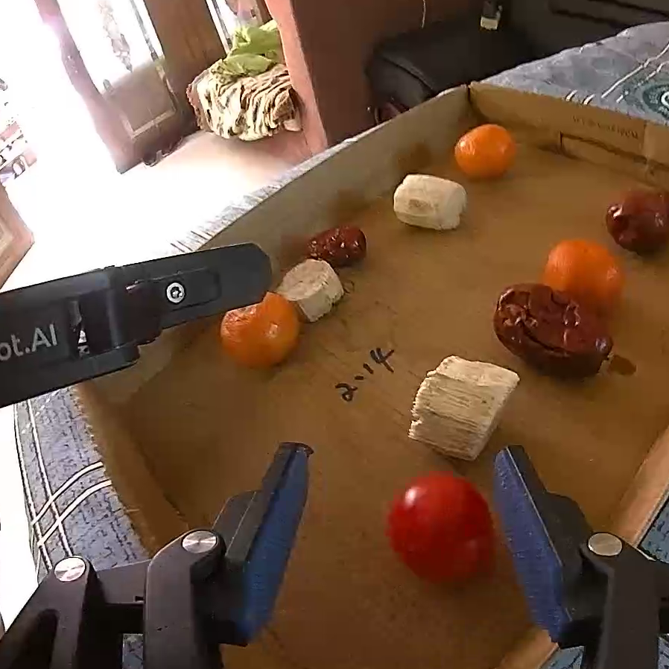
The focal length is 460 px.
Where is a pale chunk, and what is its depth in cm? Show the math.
Location: (463, 407)
Opposite edges: (435, 451), (480, 361)
Apparent size = sqrt((480 - 435)^2 + (451 - 361)^2) = 101 px
Actual size ≈ 3.1 cm
Depth = focal length * actual size / apparent size = 460 * 3.1 / 101 = 14.1 cm
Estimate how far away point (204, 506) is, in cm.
15.3
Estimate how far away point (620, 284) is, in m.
0.166
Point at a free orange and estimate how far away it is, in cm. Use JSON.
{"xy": [261, 331], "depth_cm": 17.6}
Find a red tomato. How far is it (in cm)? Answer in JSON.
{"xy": [441, 526], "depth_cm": 10.8}
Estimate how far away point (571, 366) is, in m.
0.151
